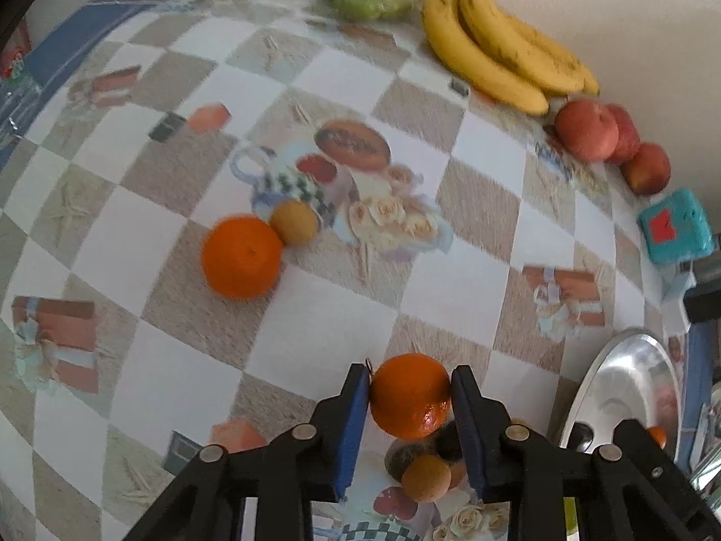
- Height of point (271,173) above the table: 0.0 cm
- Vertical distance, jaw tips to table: 3.7 cm
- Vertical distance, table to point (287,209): 2.0 cm
